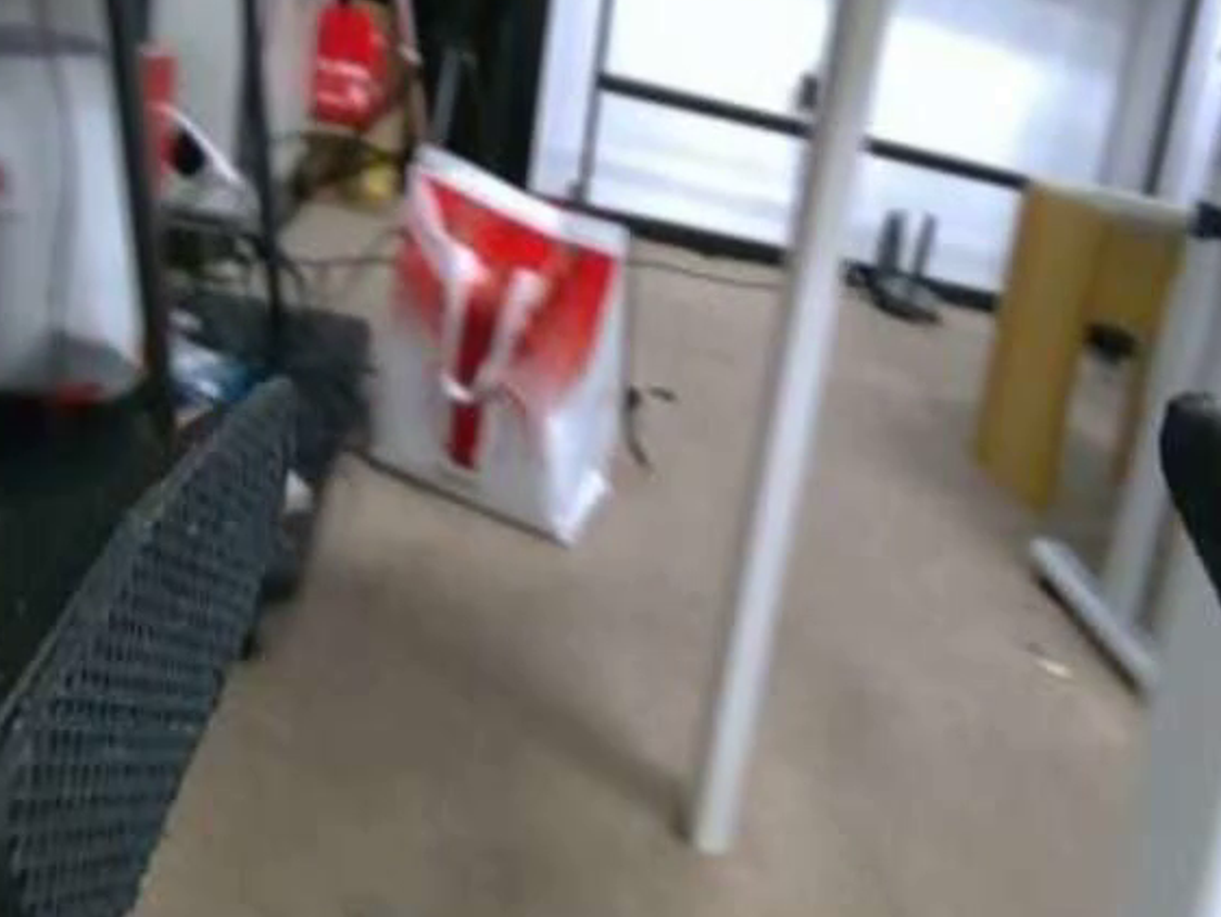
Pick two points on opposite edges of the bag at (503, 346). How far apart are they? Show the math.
Real size ≈ 31.0 cm
Edge pixels: (386, 324), (623, 369)
Size in the image = √((623 − 386)² + (369 − 324)²) = 241 px
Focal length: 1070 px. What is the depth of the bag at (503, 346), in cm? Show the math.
Depth = focal length × real size / size in the image = 1070 × 31.0 / 241 = 137.6 cm
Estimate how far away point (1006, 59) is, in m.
3.12
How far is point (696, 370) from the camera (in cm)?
209.1
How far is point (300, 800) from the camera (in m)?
0.87
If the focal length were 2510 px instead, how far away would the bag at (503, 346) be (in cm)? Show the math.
Depth = focal length × real size / size in the image = 2510 × 31.0 / 241 = 322.9 cm
